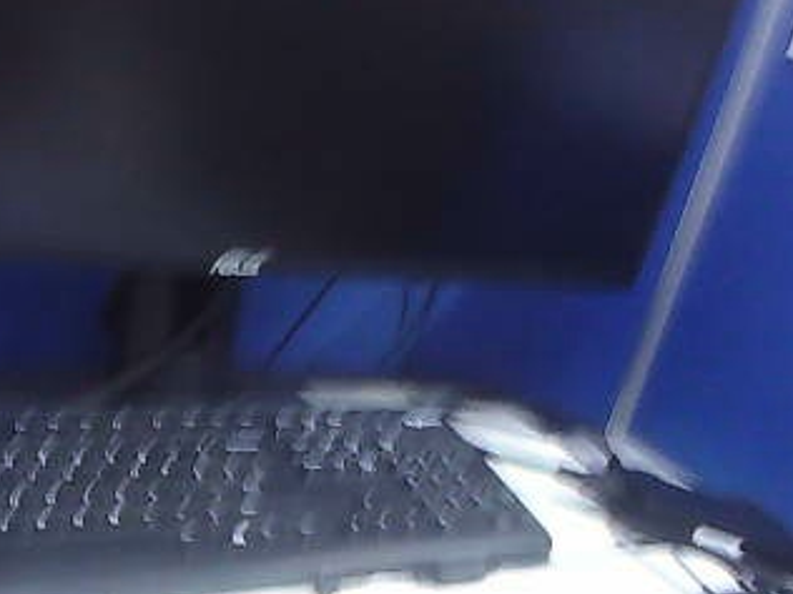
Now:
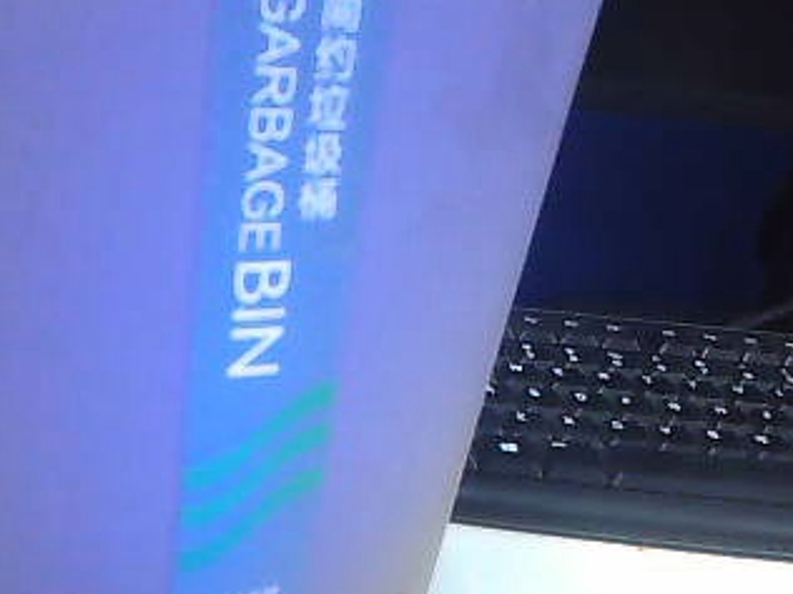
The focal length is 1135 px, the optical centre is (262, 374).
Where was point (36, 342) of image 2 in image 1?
out of view
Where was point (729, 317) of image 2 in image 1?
[81, 388]
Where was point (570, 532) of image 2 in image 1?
out of view
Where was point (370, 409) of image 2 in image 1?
out of view
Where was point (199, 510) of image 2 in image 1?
out of view
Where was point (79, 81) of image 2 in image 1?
out of view
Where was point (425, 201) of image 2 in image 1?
out of view
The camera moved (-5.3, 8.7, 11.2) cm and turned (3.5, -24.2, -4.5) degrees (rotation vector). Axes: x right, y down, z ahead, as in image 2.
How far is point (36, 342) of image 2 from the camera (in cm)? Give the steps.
Same point in image 1: out of view, so can't triangulate
Depth by eye ≈ 16.4 cm
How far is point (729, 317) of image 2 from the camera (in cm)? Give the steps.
Same point in image 1: (81, 388)
Lens distortion: small
Corrected for the turn = (81, 388) rotated by (-3.5, 24.2, 4.5) degrees = (565, 464)
Parallax in x = 565 − 729 = -164 px
Pixels from centre = 565 − 262 = 303 px
Depth = (focal length × move right − pixels from centre × move ahead) / parallax = (1135 × (-5.3) − 303 × 11.2) / (-164) = (-6015.5 − 3393.6) / (-164) = -9409.1 / (-164) = 57.4 cm
